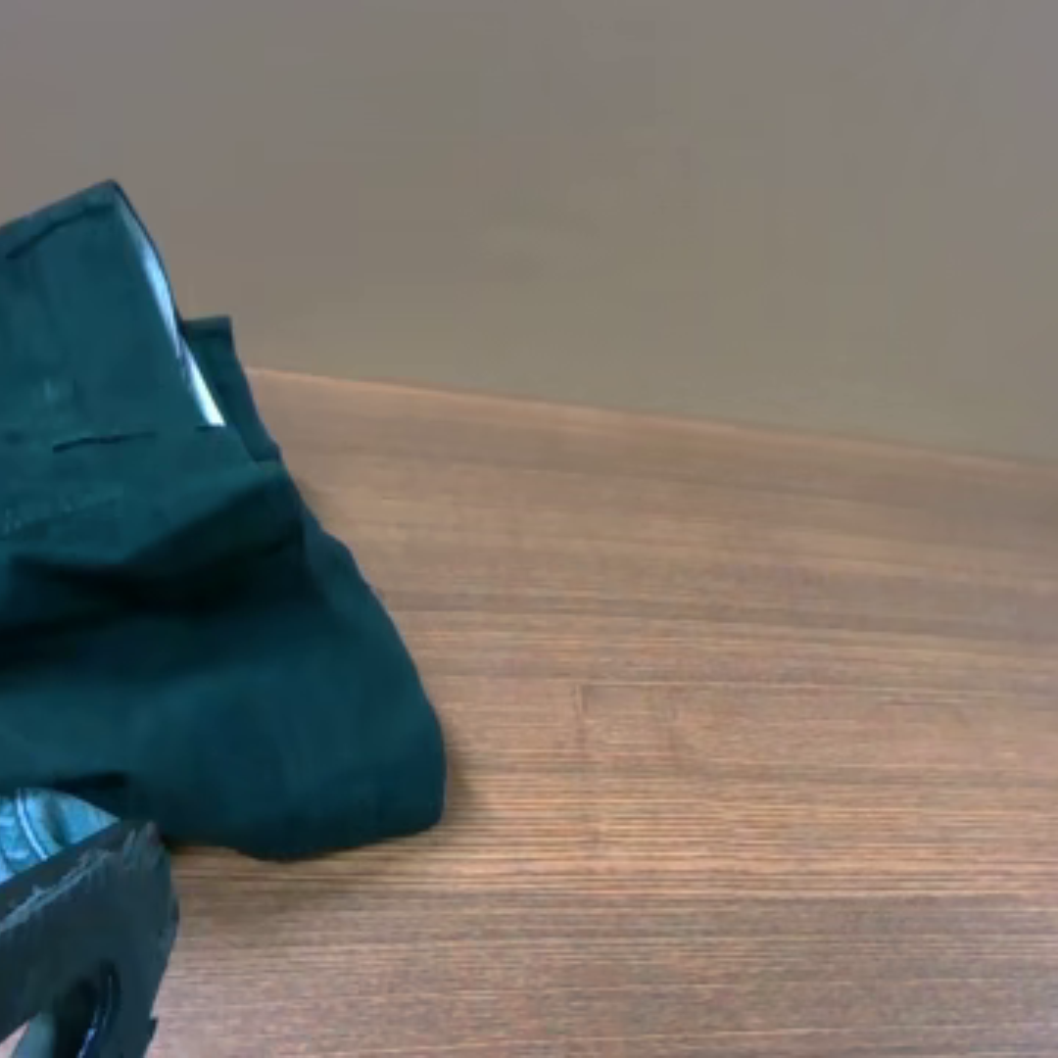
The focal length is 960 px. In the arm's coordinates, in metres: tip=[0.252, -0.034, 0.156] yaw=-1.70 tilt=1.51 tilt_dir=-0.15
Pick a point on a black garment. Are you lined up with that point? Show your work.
Black garment: pixel (36, 598)
Spot straight below the gripper: below the picture
Error right in the picture ≈ -0.142 m
Error up in the picture ≈ 0.140 m
Picture right, in the arm's axes = (cos(yaw), sin(yaw)) = (cos(-1.70), sin(-1.70)) = (-0.129, -0.992)
Picture up, in the arm's axes = (-sin(yaw), cos(yaw)) = (0.992, -0.129)
Move = error right · picture right + error up · picture up = -0.142 · (-0.129, -0.992) + 0.140 · (0.992, -0.129) = (0.157, 0.123) m
Target = tip + move = (0.252, -0.034) + (0.157, 0.123) = (0.409, 0.089) m
Length of the move = √(0.157² + 0.123²) = 0.199 m
Lined up (within 0.02 m)? 0.199 ≥ 0.02, so no
